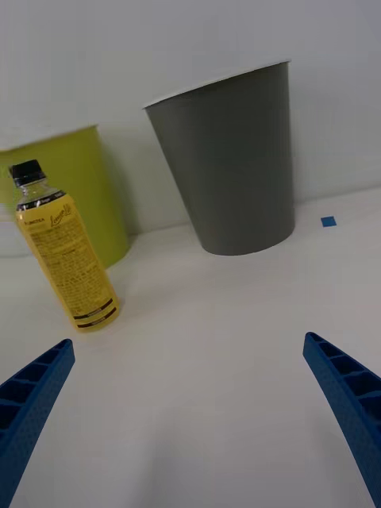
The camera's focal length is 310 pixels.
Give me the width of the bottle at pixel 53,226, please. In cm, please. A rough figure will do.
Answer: About 6 cm
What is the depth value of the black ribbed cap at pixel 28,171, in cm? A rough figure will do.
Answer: About 32 cm
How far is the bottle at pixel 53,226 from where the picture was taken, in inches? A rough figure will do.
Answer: About 13 in
